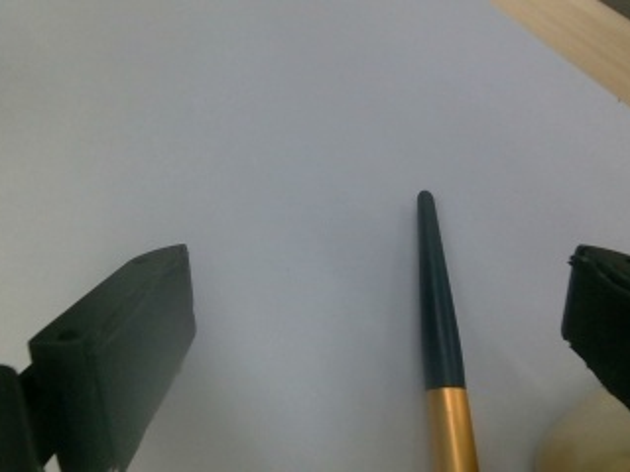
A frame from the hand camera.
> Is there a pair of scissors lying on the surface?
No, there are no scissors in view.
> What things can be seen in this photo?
Dark gripper fingers, a black-and-gold stick like a brush handle, a pale rounded object, a pale surface and a wooden edge
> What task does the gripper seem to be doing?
Possibly reaching to pick up the slender object
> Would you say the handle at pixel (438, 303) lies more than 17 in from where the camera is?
no
